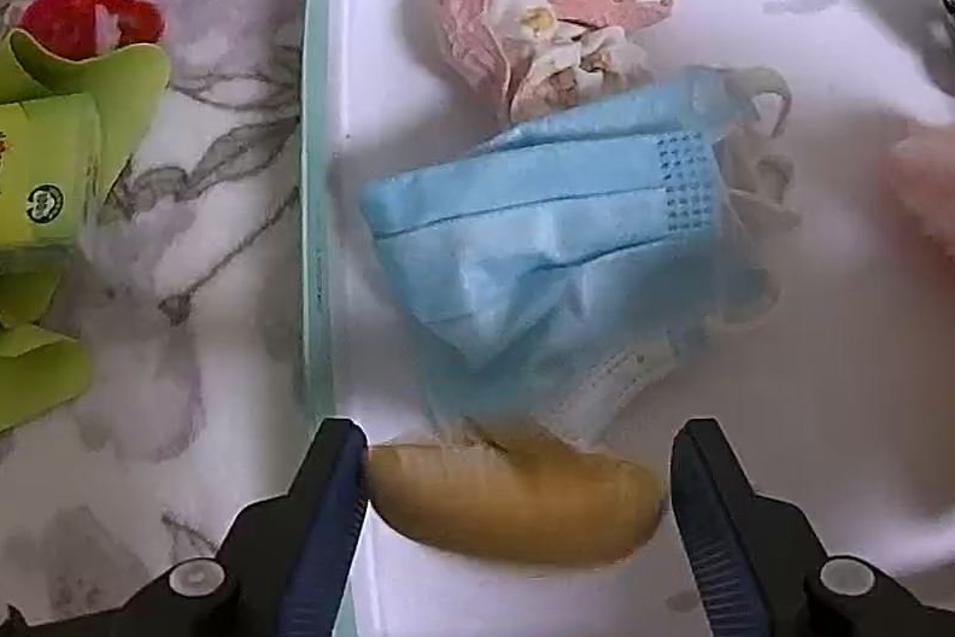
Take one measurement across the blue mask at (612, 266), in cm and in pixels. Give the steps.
Real size ≈ 6.4 cm
Endpoints: (559, 113), (650, 375)
Size in the image = √((650 − 559)² + (375 − 113)²) = 277 px
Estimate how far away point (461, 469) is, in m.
0.10
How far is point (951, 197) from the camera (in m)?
0.17
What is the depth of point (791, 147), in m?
0.21
